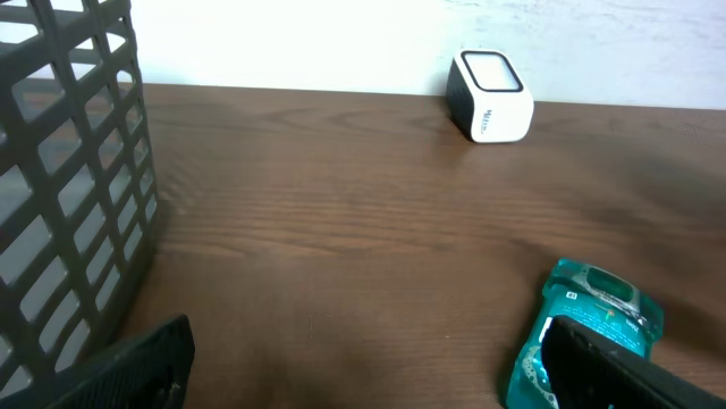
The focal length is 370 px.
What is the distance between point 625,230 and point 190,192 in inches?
17.39

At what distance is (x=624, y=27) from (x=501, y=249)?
1.608ft

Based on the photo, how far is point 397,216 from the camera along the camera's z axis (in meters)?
0.358

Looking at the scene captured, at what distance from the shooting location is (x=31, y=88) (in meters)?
0.137

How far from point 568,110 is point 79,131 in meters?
0.669

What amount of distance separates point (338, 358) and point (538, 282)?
0.182m

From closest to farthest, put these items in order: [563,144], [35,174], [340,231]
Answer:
[35,174]
[340,231]
[563,144]

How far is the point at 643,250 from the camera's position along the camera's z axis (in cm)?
35.7

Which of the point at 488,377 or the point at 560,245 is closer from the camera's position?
the point at 488,377

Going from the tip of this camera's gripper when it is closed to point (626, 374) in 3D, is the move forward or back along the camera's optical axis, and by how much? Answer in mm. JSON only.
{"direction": "back", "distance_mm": 30}

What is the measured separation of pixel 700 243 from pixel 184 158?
547mm

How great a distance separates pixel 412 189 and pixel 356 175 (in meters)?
0.062

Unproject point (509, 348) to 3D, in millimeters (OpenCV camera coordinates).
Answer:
(102, 101, 259)

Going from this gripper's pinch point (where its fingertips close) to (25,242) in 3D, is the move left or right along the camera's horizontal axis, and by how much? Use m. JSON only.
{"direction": "left", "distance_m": 0.131}

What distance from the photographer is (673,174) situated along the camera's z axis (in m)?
0.483

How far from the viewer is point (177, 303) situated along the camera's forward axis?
0.258 m

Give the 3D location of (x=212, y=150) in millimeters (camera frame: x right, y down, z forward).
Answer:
(-172, -61, 413)

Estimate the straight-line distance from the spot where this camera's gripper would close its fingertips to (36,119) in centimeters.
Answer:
14.1

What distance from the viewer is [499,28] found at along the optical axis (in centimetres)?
55.2

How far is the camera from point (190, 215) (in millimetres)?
329

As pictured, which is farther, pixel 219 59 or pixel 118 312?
pixel 219 59

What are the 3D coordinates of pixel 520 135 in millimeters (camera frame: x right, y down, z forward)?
(206, -93, 490)

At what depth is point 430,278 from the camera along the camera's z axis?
0.301 meters

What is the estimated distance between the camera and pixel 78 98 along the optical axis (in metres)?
0.158

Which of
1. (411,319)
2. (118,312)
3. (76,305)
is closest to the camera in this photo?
(76,305)

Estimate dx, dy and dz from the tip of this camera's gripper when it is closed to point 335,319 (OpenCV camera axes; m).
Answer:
(-0.021, 0.048, 0.167)

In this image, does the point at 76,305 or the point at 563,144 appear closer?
the point at 76,305
